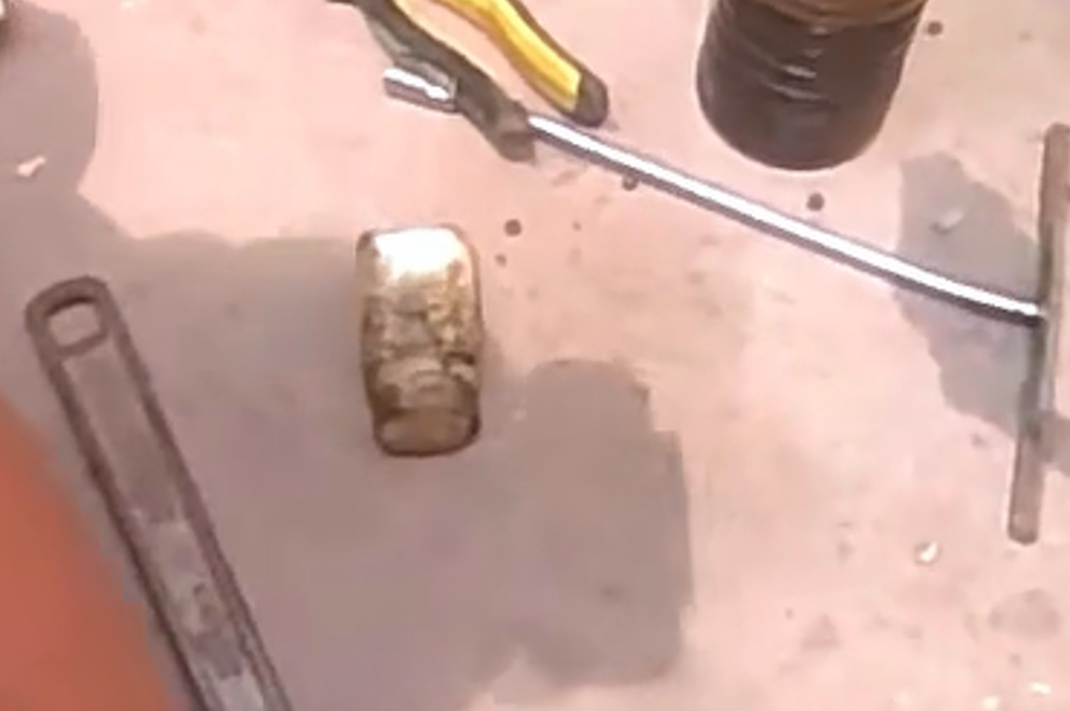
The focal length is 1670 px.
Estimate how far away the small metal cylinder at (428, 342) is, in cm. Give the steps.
Edges: (419, 226), (426, 459)
Physical size ≈ 8.0 cm
Size in the image = √((426 - 419)² + (459 - 226)²) = 233 px
Distance = focal length · physical size / size in the image = 1670 · 8.0 / 233 = 57.3 cm
